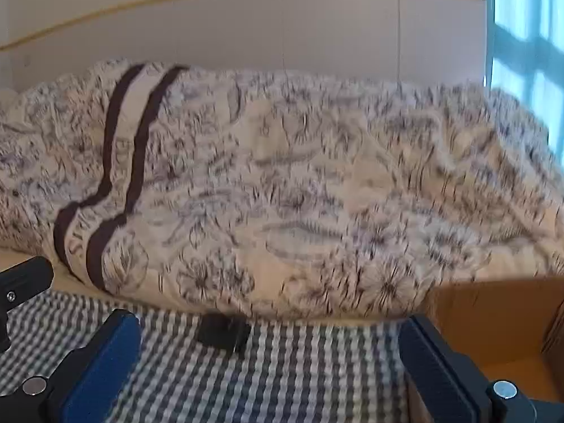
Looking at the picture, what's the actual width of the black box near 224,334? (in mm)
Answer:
52 mm
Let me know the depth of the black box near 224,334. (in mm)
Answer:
That's 458 mm.
